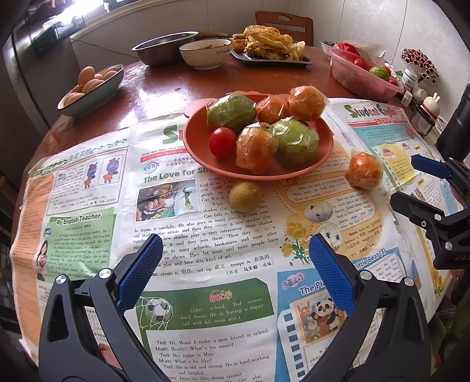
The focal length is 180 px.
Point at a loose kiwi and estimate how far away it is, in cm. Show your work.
Position in the image: (245, 196)
Endpoints: (229, 195), (261, 198)
Size in the image = √((261 - 229)² + (198 - 195)²) = 32 px
Physical size ≈ 2.6 cm
Distance from the camera = focal length · physical size / size in the image = 180 · 2.6 / 32 = 14.6 cm
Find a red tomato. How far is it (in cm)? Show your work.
Position in the image: (222, 142)
Endpoints: (219, 159), (224, 127)
Size in the image = √((224 - 219)² + (159 - 127)²) = 32 px
Physical size ≈ 3.1 cm
Distance from the camera = focal length · physical size / size in the image = 180 · 3.1 / 32 = 17.4 cm
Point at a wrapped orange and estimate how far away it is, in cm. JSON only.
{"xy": [364, 170], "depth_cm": 14.6}
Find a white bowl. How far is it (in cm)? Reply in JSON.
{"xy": [206, 54], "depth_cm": 28.4}
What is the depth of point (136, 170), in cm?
17.8
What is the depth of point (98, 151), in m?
0.192
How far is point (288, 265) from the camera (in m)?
0.128
